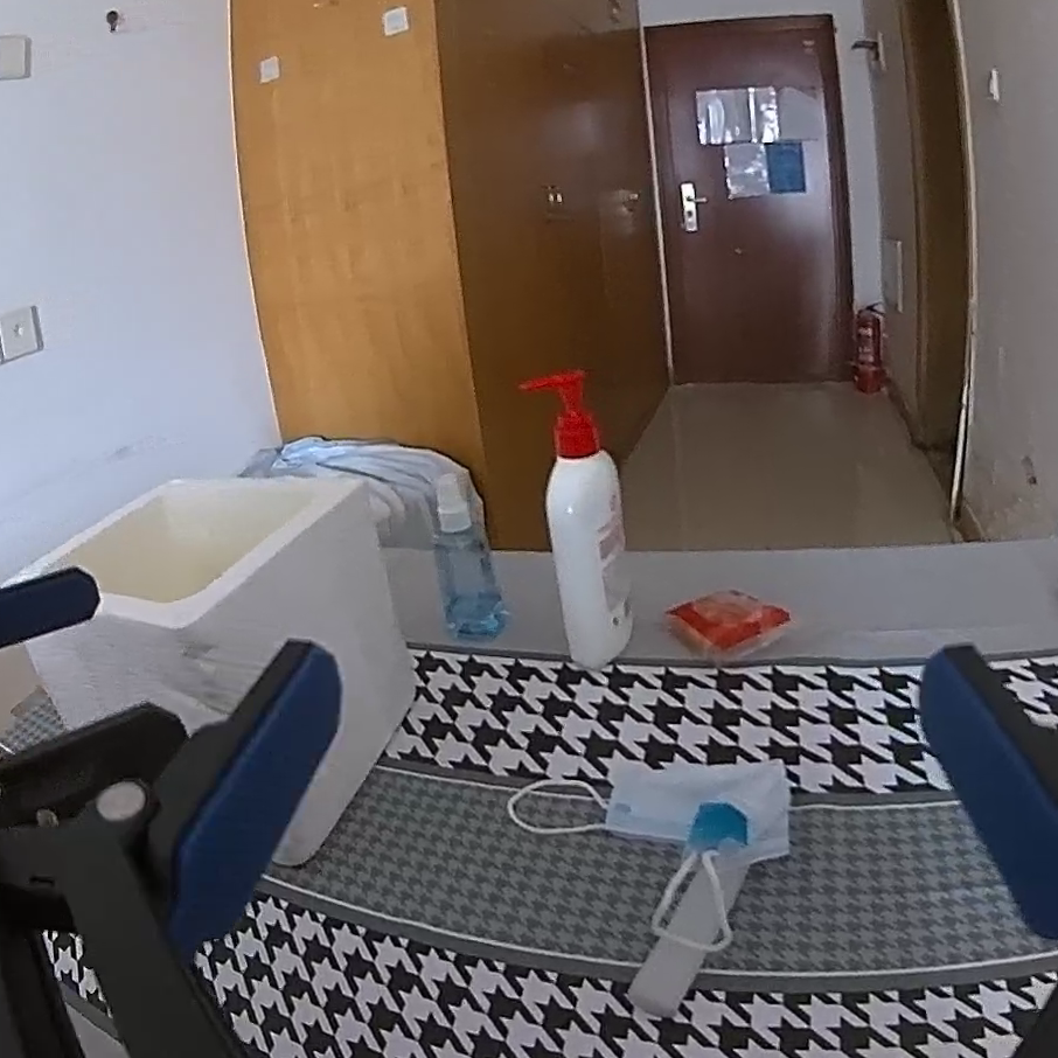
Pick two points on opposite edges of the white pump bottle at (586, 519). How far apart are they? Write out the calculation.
Actual span ≈ 5.0 cm
Edge pixels: (546, 526), (622, 513)
Apparent span = √((622 − 546)² + (526 − 513)²) = 77 px
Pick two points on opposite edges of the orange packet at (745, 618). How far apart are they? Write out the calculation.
Actual span ≈ 7.7 cm
Edge pixels: (677, 637), (784, 608)
Apparent span = √((784 − 677)² + (637 − 608)²) = 111 px
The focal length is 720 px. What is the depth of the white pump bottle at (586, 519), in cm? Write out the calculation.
Depth = focal length × actual span ÷ apparent span = 720 × 5.0 ÷ 77 = 46.8 cm
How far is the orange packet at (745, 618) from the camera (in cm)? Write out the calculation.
Depth = focal length × actual span ÷ apparent span = 720 × 7.7 ÷ 111 = 49.9 cm
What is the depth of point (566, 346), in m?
2.220
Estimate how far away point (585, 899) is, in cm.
29.2
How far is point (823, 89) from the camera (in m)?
3.378
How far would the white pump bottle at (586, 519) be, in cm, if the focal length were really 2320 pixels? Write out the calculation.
Depth = focal length × actual span ÷ apparent span = 2320 × 5.0 ÷ 77 = 150.6 cm
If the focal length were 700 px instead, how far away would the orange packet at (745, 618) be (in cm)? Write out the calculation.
Depth = focal length × actual span ÷ apparent span = 700 × 7.7 ÷ 111 = 48.6 cm
